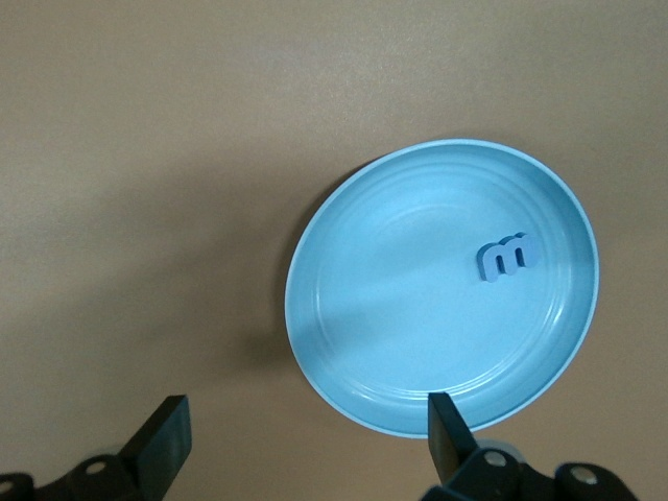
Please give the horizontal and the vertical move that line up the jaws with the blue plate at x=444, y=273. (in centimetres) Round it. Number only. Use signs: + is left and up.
(-8, 3)
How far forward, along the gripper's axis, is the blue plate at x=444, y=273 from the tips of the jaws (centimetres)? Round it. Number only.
11
